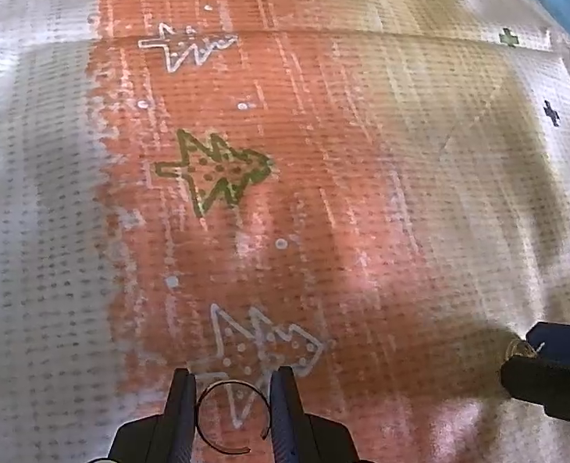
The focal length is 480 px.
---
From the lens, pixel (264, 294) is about 15.5 cm away.
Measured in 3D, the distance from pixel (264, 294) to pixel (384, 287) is 4.4 cm.
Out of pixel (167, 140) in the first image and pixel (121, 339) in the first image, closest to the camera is pixel (121, 339) in the first image.
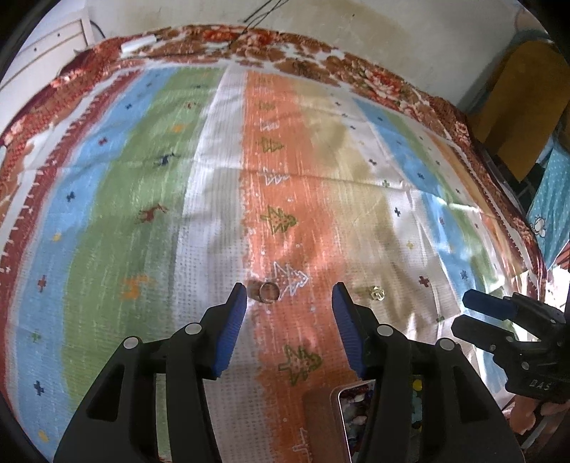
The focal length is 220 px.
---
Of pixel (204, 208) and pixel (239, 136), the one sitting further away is pixel (239, 136).
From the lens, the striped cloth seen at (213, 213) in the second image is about 22.2 cm away.
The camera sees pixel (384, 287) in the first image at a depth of 16.7 cm.
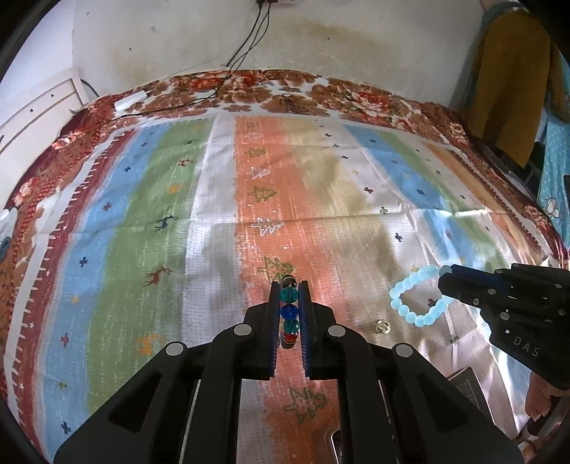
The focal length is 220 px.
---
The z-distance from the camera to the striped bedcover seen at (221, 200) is 31.5 cm.
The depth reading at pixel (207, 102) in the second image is 33.3 cm.
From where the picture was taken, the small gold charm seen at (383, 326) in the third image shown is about 21.5 cm away.
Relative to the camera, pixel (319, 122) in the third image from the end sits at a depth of 19.6 cm.
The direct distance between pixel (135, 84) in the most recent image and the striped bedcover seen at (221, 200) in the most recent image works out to 92.0 cm.
